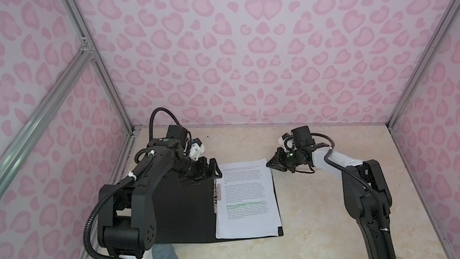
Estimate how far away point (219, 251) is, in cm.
87.8
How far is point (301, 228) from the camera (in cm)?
93.1
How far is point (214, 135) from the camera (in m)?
1.20
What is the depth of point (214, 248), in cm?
88.3
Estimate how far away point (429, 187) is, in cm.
104.1
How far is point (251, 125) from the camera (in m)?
1.25
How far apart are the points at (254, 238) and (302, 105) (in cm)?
60.1
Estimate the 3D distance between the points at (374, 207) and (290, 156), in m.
0.37
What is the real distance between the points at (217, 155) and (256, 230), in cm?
35.9
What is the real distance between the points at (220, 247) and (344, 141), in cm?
69.3
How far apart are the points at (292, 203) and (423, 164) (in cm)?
55.6
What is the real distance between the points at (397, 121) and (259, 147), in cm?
63.2
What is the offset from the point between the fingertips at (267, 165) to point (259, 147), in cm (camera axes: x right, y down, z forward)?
-2.6, -6.8, 8.7
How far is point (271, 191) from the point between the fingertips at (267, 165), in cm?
11.6
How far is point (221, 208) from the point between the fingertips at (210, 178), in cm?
11.9
